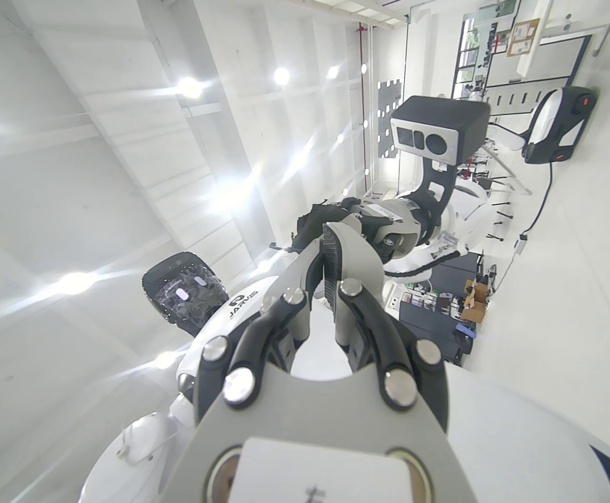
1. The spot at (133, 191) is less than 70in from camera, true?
no
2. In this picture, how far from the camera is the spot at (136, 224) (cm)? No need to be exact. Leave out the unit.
390
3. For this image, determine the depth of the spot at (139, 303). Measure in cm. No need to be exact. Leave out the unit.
411
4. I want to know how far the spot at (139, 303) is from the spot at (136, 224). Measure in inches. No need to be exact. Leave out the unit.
55
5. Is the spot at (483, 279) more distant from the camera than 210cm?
yes
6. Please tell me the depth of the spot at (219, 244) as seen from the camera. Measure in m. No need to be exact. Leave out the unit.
5.04
